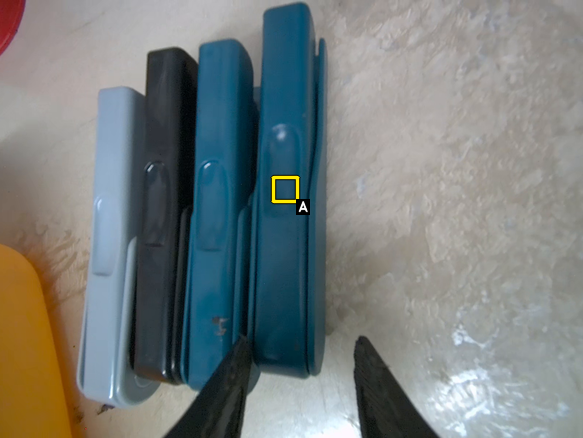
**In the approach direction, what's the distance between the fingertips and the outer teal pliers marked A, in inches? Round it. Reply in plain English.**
Approx. 1 inch.

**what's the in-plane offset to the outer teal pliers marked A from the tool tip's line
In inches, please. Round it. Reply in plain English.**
Roughly 0 inches to the left and 2 inches up.

